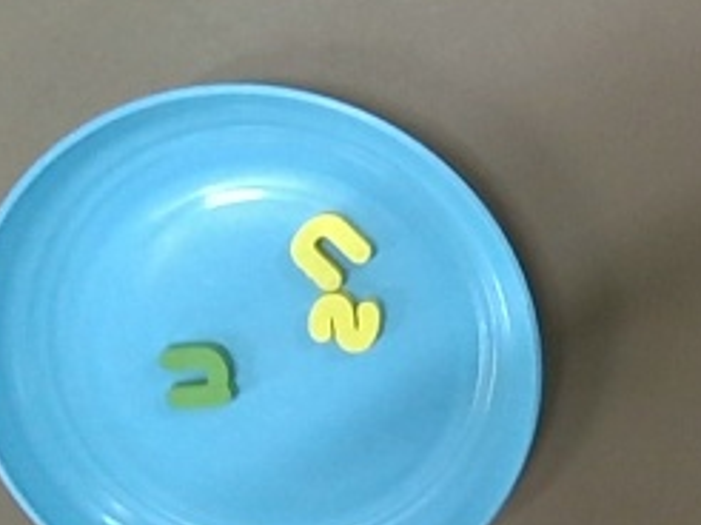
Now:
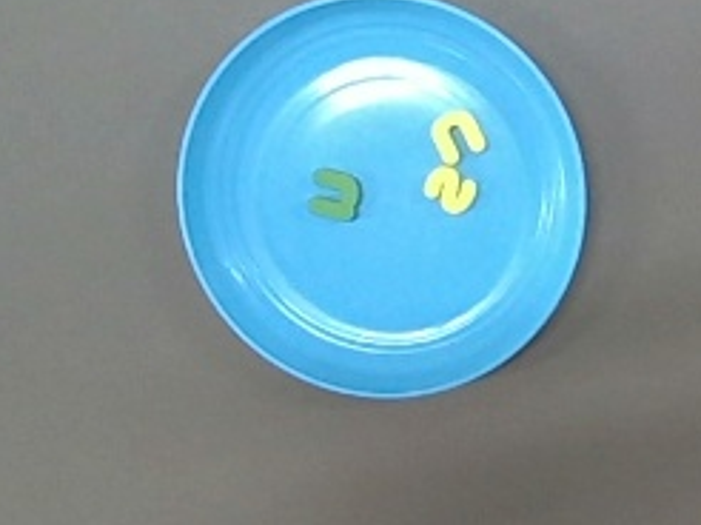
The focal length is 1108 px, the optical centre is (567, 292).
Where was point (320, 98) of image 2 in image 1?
[133, 253]
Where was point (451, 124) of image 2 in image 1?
[315, 236]
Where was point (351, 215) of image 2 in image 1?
[229, 394]
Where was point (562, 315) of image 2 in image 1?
[548, 427]
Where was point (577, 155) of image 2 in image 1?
[493, 226]
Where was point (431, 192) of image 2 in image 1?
[321, 333]
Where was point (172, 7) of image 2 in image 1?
out of view
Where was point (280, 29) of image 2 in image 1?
[38, 189]
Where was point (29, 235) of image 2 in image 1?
out of view
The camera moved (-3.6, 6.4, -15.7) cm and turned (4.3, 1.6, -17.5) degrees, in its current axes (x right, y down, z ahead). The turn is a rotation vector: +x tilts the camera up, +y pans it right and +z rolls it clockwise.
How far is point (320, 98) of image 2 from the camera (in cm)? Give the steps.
In image 1: (133, 253)
Lens distortion: small
Corrected for the turn = (133, 253) rotated by (-4.3, -1.6, 17.5) degrees = (119, 201)
Shift in x = 119 − 320 = -201 px
Pixels from centre = 119 − 567 = -448 px
Depth = (focal length × move right − pixels from centre × move ahead) / shift = (1108 × (-3.6) − (-448) × (-15.7)) / (-201) = (-3988.8 − 7033.6) / (-201) = -11022.4 / (-201) = 54.8 cm
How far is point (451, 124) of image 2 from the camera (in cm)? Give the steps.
In image 1: (315, 236)
Lens distortion: small
Corrected for the turn = (315, 236) rotated by (-4.3, -1.6, 17.5) degrees = (300, 240)
Shift in x = 300 − 451 = -151 px
Pixels from centre = 300 − 567 = -267 px
Depth = (focal length × move right − pixels from centre × move ahead) / shift = (1108 × (-3.6) − (-267) × (-15.7)) / (-151) = (-3988.8 − 4191.9) / (-151) = -8180.7 / (-151) = 54.2 cm
